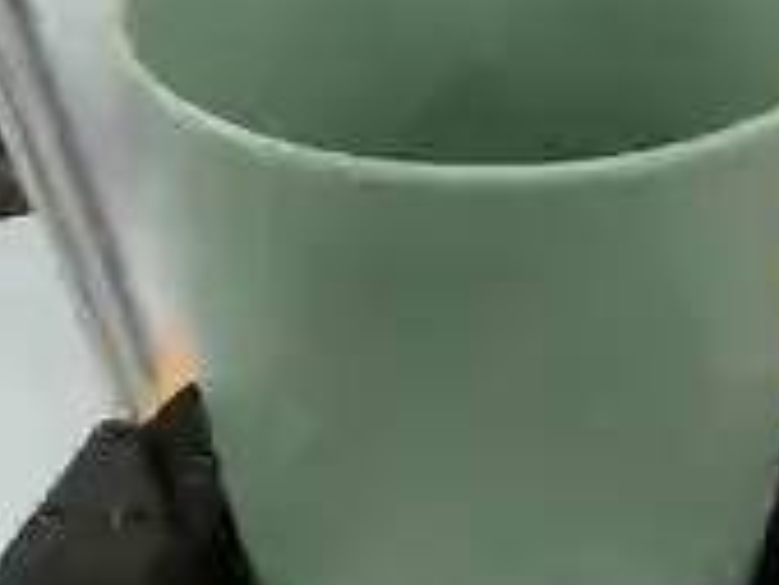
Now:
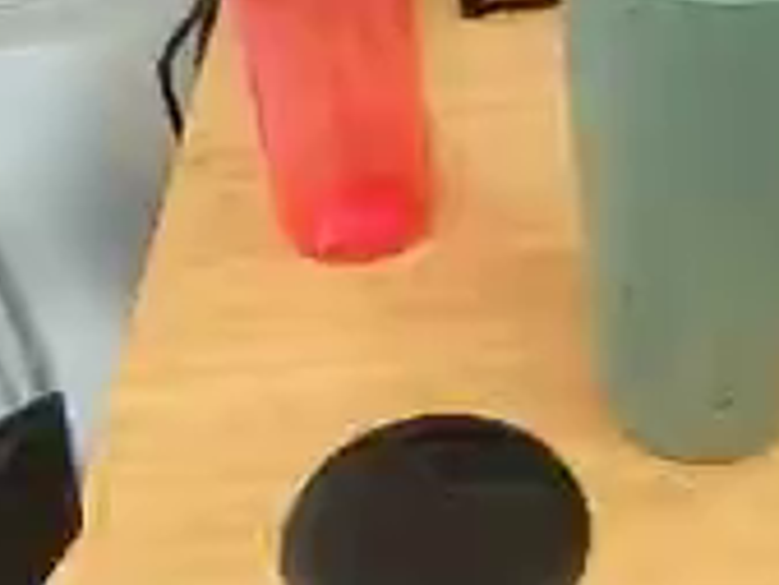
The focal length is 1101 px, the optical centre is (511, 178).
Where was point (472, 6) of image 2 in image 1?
out of view
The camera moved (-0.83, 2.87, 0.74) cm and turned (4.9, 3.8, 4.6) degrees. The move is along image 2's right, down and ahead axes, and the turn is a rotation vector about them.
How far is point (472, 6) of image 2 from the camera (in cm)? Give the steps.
Match in image 1: out of view, so can't triangulate
Depth ≈ 61.1 cm
